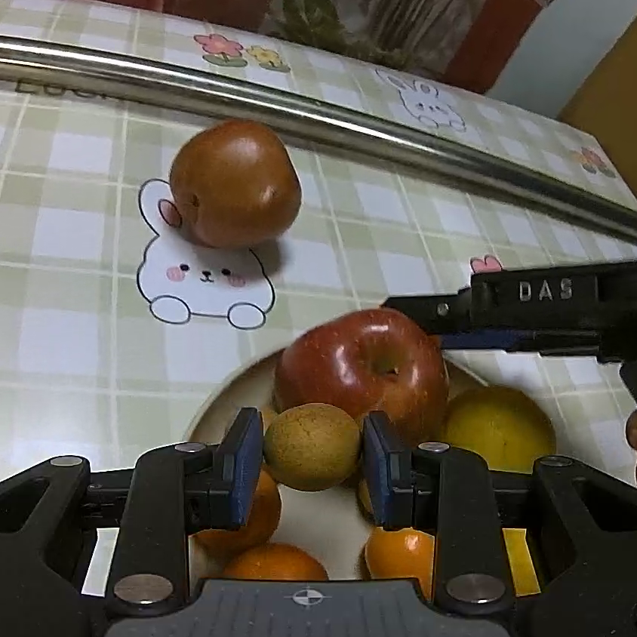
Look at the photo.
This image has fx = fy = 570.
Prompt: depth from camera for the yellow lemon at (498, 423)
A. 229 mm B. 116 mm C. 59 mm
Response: A.

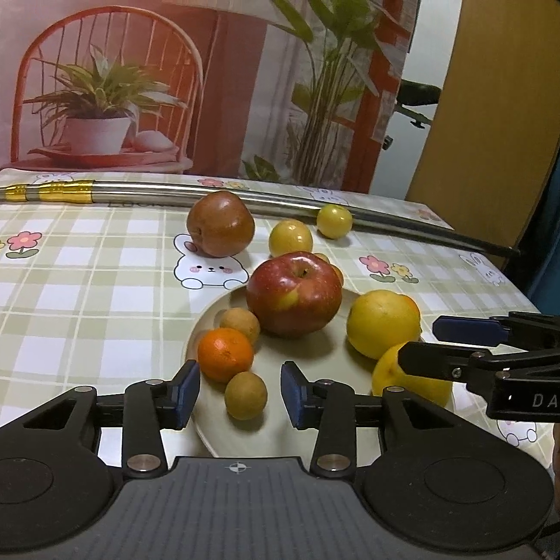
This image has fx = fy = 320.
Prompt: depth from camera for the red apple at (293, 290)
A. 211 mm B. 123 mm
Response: A.

